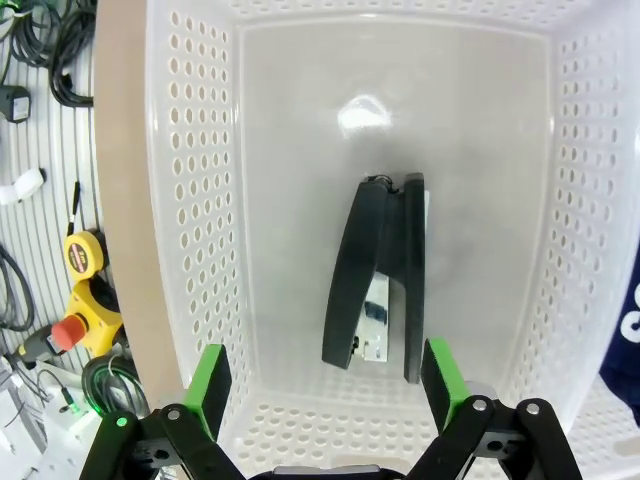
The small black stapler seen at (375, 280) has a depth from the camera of 20.7 cm.
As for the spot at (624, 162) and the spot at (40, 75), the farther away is the spot at (40, 75).
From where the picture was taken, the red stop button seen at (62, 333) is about 35.3 cm away.
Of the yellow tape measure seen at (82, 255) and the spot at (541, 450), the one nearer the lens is the spot at (541, 450).
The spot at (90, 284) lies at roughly 41.3 cm from the camera.
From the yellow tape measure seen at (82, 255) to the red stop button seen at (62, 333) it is 10.1 cm.
